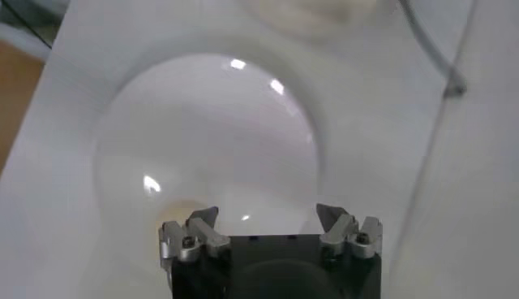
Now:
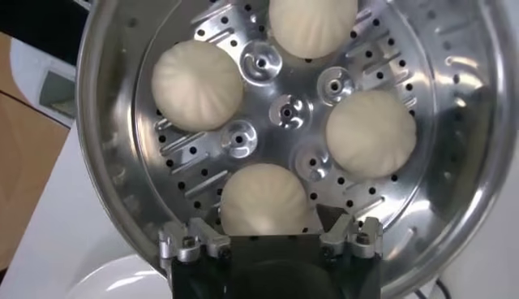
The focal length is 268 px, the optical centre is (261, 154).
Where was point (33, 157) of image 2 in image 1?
out of view
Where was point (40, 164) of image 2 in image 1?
out of view
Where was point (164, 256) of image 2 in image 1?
on the gripper
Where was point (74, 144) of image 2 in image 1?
out of view
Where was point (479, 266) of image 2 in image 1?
[476, 77]
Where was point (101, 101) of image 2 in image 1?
out of view
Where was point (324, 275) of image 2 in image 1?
on the gripper
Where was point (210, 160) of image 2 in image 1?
out of view
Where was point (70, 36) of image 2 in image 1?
out of view
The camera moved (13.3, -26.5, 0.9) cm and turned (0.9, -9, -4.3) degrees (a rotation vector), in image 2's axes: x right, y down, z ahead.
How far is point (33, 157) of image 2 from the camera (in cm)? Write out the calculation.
Same point in image 1: out of view, so can't triangulate
Depth ≈ 113.6 cm
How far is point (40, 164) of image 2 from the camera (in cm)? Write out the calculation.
Same point in image 1: out of view, so can't triangulate
Depth ≈ 113.7 cm
